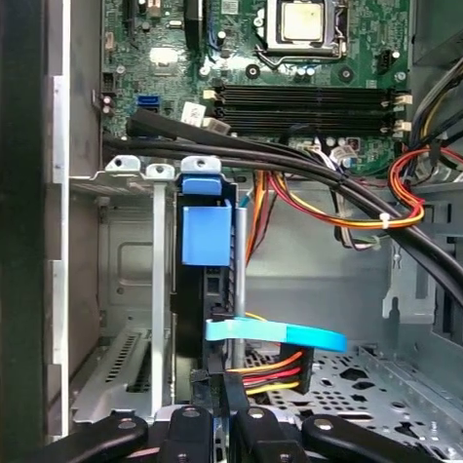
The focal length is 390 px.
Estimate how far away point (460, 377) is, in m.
0.25
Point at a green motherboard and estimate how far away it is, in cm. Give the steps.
Pixel: (148, 58)
Edges: (103, 65), (406, 65)
Span in pixels = 406 - 103 = 303 px
True span ~ 24.4 cm
Distance = focal length * true span / span in pixels = 390 * 24.4 / 303 = 31.4 cm
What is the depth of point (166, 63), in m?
0.31
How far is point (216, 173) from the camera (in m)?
0.17
